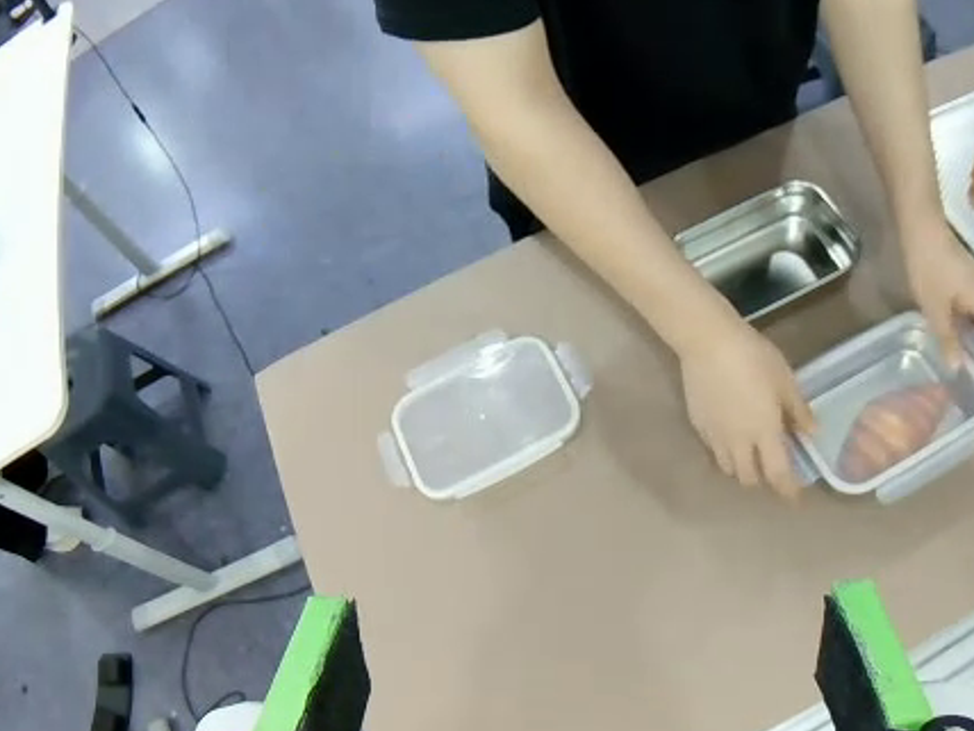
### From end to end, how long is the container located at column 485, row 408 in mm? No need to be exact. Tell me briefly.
Roughly 231 millimetres at its longest.

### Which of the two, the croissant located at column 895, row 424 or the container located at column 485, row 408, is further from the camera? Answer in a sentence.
The farther one is the container.

